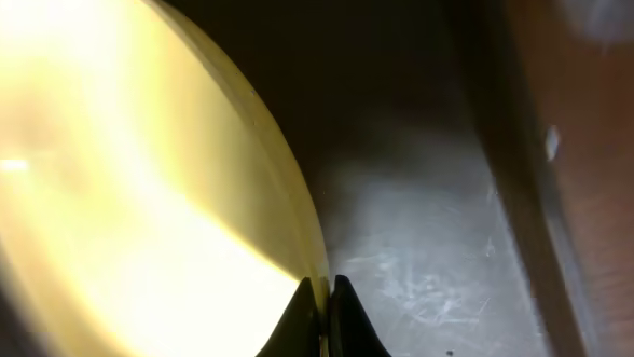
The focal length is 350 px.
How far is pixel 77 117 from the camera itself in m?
0.152

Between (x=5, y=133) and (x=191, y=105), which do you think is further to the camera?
(x=5, y=133)

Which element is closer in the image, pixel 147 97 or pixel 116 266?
pixel 147 97

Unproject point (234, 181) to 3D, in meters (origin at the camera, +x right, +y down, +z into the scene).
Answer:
(-0.033, 0.001, 0.143)

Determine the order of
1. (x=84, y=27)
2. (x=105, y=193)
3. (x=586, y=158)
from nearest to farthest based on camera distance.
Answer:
(x=586, y=158) < (x=84, y=27) < (x=105, y=193)

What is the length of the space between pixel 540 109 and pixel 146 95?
0.146 m

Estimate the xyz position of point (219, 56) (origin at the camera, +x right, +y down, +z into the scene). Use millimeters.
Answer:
(-38, -47, 135)

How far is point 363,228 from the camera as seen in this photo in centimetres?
13.9

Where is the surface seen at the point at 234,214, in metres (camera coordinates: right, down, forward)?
(-0.034, 0.015, 0.145)

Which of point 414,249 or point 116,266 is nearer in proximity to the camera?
point 414,249

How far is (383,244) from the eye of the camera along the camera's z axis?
5.47 inches

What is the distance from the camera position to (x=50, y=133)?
15.9 centimetres

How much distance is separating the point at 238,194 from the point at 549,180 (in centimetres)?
11.4

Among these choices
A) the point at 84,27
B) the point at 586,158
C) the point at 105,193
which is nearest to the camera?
the point at 586,158

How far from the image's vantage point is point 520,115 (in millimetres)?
116

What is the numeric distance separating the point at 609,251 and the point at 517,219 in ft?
0.105

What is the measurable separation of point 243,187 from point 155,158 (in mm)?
40

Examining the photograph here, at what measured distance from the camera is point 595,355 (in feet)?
0.420

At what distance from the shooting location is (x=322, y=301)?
0.088m

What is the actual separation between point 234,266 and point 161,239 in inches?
1.48

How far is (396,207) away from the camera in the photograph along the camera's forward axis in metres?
0.134

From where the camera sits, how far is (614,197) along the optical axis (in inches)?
4.49

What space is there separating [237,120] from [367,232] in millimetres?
68
